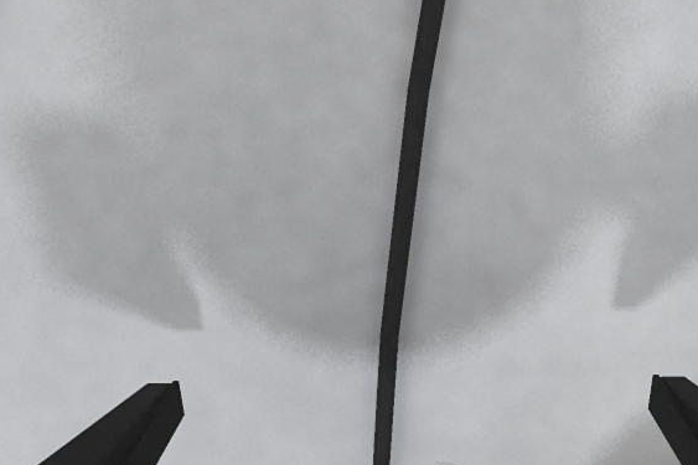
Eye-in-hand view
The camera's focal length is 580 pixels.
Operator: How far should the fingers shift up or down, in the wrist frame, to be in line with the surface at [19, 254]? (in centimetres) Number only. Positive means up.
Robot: +2.2
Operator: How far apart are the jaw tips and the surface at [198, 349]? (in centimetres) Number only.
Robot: 5.4
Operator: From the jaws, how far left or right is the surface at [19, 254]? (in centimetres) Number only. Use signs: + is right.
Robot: -8.4
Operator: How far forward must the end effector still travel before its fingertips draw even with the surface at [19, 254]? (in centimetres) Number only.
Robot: 1.8
